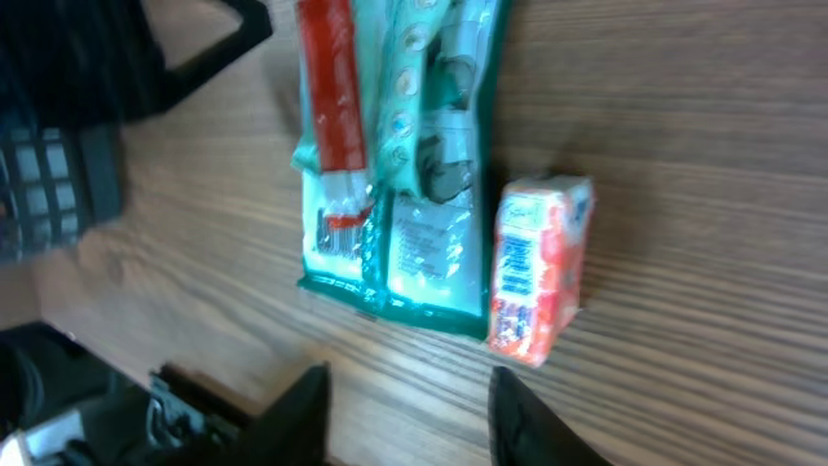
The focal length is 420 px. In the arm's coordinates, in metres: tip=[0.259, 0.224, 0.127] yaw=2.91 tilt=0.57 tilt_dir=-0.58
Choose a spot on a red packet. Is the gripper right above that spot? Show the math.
Red packet: pixel (545, 211)
Spot straight below the gripper: (523, 277)
Offset right in the picture ≈ 0.007 m
Offset up in the picture ≈ 0.027 m
Picture right, in the arm's axes = (cos(yaw), sin(yaw)) = (cos(2.91), sin(2.91)) = (-0.973, 0.230)
Picture up, in the arm's axes = (-sin(yaw), cos(yaw)) = (-0.230, -0.973)
Move = offset right × picture right + offset up × picture up = 0.007 × (-0.973, 0.230) + 0.027 × (-0.230, -0.973) = (-0.013, -0.025) m
Goal = tip + move = (0.259, 0.224) + (-0.013, -0.025) = (0.246, 0.199) m
Distance to move = √((-0.013)² + (-0.025)²) = 0.028 m
Lined up (within 0.02 m)? 0.028 ≥ 0.02, so no
